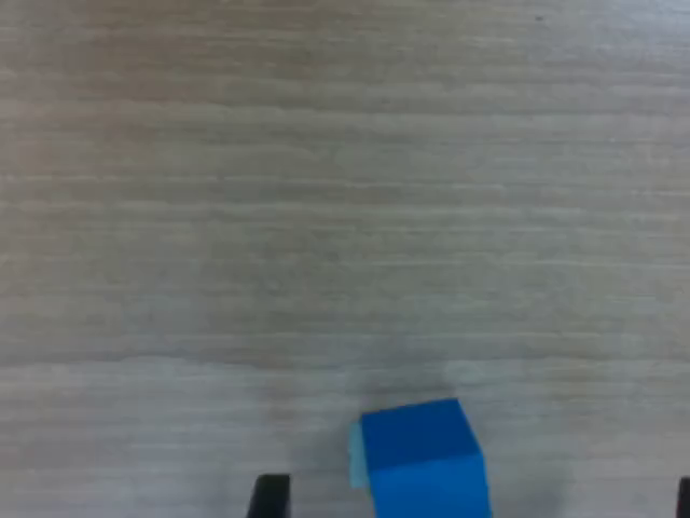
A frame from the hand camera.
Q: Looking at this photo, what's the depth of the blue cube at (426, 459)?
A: 14.5 centimeters
